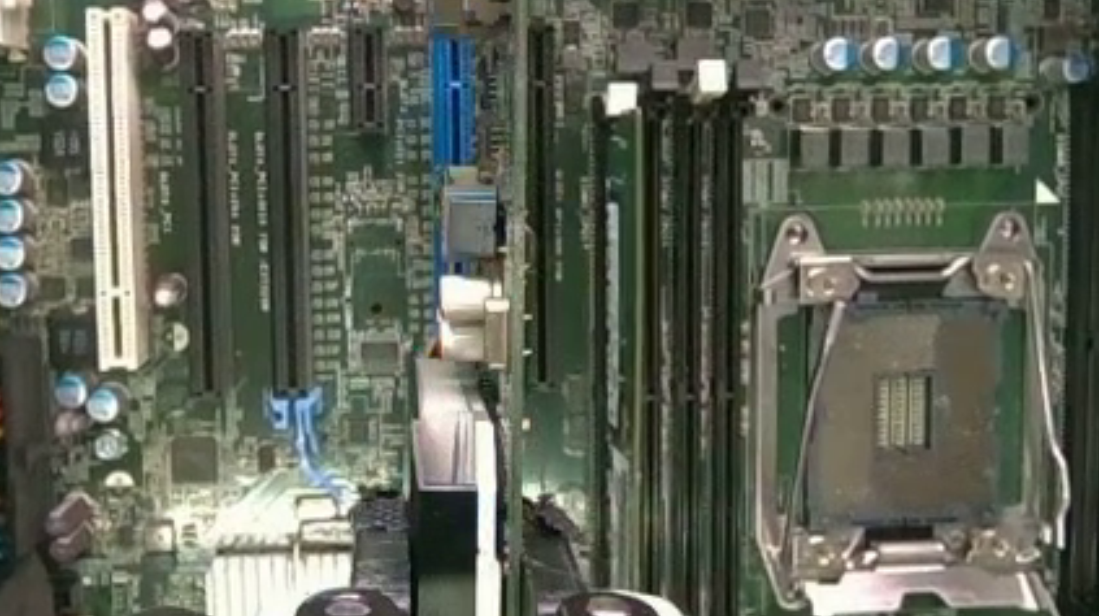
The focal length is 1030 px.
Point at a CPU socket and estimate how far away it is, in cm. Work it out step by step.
Pixel: (908, 440)
Opposite edges: (902, 252), (913, 595)
Apparent span = sqrt((913 - 902)^2 + (595 - 252)^2) = 343 px
Real span: about 8.7 cm
Depth = focal length * real span / apparent span = 1030 * 8.7 / 343 = 26.1 cm
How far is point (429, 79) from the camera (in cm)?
25.3
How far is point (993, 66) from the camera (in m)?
0.251
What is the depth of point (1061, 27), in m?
0.258
